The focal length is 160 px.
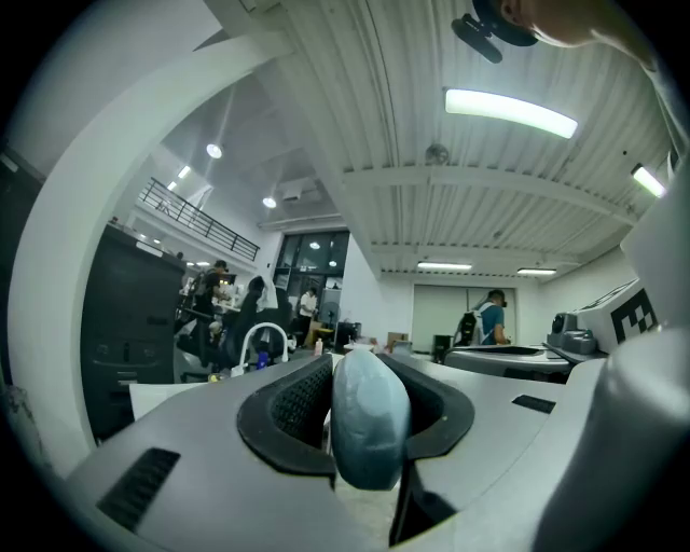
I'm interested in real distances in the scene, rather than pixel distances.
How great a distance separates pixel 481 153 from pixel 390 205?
134.7 centimetres

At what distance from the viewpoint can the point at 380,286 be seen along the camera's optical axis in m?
5.183

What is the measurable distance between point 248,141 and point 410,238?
495.2 cm

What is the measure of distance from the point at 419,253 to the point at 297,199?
431.5cm

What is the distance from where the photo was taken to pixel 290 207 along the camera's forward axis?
5.986 m

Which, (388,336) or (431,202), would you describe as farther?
(388,336)

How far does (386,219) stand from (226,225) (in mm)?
6055

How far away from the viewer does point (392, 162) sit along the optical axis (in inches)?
62.13

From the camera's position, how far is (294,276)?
6421 mm

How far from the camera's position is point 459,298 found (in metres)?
4.441

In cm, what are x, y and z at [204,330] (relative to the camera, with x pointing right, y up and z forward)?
(-110.9, -42.0, 97.4)

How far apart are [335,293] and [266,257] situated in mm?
3585

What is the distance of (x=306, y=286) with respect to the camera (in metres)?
6.163

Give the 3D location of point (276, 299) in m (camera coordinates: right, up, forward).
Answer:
(-0.675, -0.219, 1.429)

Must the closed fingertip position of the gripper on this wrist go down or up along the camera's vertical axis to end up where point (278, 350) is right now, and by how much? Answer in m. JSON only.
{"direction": "down", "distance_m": 0.845}

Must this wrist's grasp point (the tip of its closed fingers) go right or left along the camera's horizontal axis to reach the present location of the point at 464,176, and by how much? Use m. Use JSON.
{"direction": "right", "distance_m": 1.238}

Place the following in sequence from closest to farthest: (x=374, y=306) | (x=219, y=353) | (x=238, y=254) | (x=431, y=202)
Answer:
(x=219, y=353) → (x=431, y=202) → (x=374, y=306) → (x=238, y=254)

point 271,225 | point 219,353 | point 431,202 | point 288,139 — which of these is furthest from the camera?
point 271,225

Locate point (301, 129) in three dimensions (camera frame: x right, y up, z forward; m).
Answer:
(-0.418, 1.258, 1.108)

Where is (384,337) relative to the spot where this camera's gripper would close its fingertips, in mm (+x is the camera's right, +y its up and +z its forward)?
(1020, -1814, 4552)

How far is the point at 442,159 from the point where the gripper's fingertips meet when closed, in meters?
1.571

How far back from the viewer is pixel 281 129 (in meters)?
3.069

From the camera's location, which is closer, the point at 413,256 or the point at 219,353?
the point at 219,353

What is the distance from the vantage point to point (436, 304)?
4.584 meters

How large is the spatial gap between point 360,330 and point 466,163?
4.569m

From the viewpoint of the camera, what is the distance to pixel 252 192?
17.305 feet

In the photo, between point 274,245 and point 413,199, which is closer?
point 413,199
